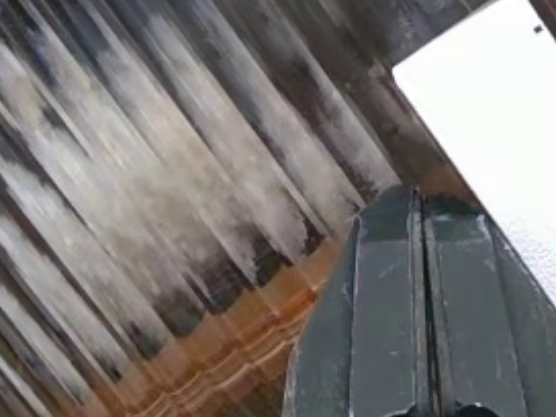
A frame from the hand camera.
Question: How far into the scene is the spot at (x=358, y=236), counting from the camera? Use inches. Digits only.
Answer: 3.5

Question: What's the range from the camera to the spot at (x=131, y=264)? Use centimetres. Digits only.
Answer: 13.0

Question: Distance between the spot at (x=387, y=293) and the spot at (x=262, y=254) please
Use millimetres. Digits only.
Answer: 47

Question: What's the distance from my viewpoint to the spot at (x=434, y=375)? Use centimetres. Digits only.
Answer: 7.3

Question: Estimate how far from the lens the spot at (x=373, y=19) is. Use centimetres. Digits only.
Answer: 11.2

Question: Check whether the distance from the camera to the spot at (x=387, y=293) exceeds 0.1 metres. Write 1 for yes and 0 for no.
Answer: 0

